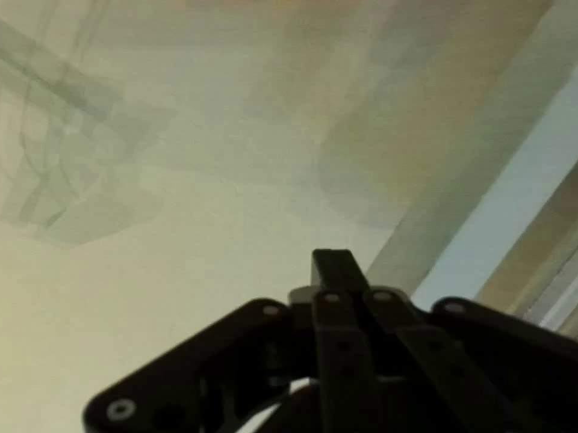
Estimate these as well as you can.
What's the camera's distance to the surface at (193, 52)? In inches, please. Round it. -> 20 in
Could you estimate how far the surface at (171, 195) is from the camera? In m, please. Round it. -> 0.54 m
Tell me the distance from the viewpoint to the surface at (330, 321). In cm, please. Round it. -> 11 cm
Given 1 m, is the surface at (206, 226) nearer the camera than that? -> Yes
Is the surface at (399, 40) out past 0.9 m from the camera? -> No
